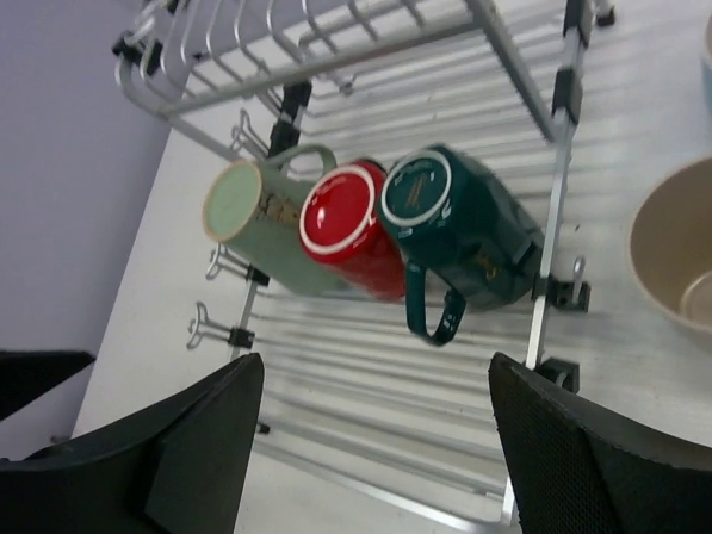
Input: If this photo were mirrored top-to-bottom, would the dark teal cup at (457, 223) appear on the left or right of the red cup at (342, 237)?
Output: right
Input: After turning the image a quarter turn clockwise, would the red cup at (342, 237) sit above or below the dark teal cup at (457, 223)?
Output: above
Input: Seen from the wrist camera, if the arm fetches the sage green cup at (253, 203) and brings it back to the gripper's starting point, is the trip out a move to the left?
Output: yes
